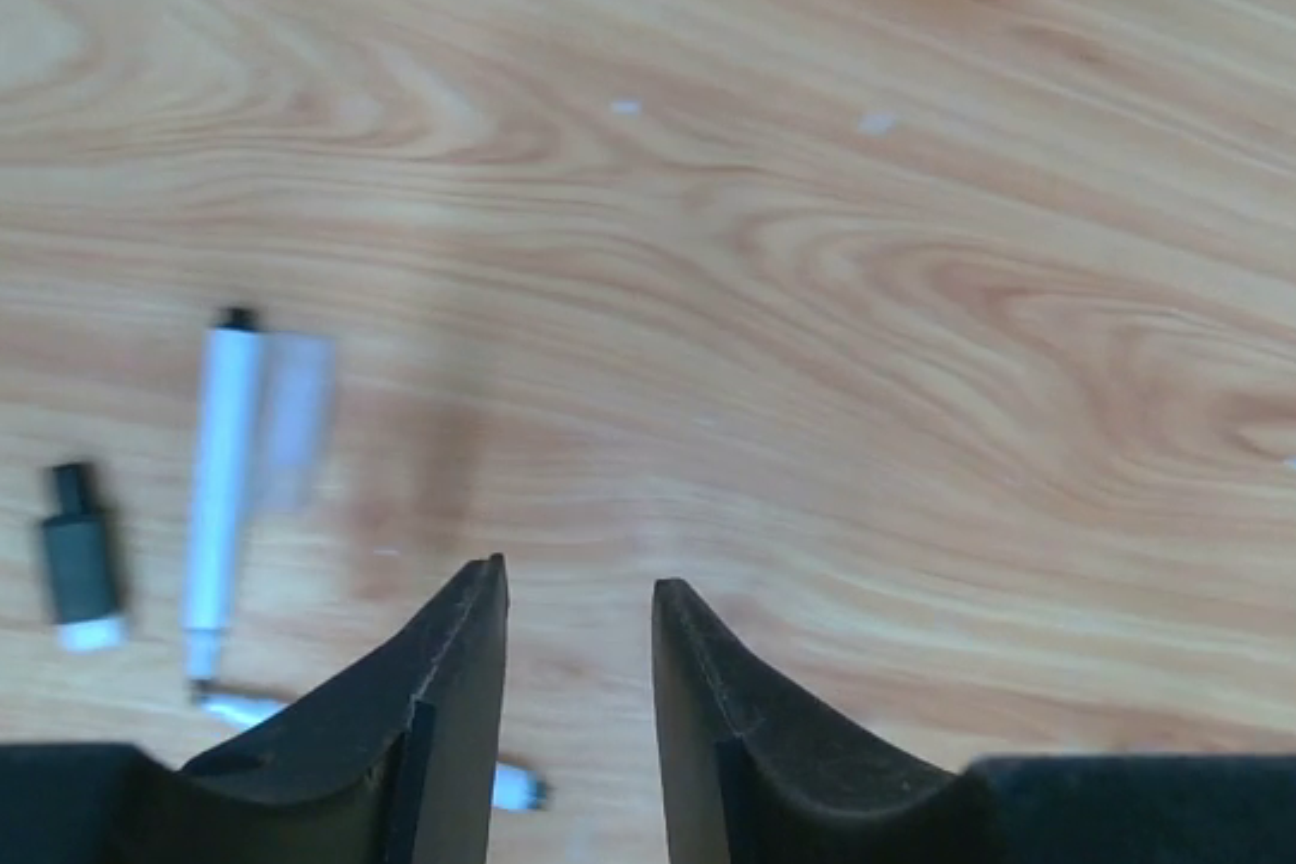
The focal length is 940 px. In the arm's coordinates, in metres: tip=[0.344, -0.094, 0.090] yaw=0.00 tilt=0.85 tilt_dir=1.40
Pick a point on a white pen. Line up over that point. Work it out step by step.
White pen: at (233, 350)
Going straight down, the gripper lands at: (516, 535)
Error right in the picture ≈ -0.064 m
Error up in the picture ≈ 0.041 m
Picture right, in the arm's axes = (cos(yaw), sin(yaw)) = (cos(0.00), sin(0.00)) = (1.000, 0.000)
Picture up, in the arm's axes = (-sin(yaw), cos(yaw)) = (0.000, 1.000)
Move = error right * picture right + error up * picture up = -0.064 * (1.000, 0.000) + 0.041 * (0.000, 1.000) = (-0.064, 0.041) m
Target = tip + move = (0.344, -0.094) + (-0.064, 0.041) = (0.280, -0.053) m
Distance to move = sqrt((-0.064)^2 + 0.041^2) = 0.076 m
Already lined up (within 0.02 m)? 0.076 >= 0.02, so no
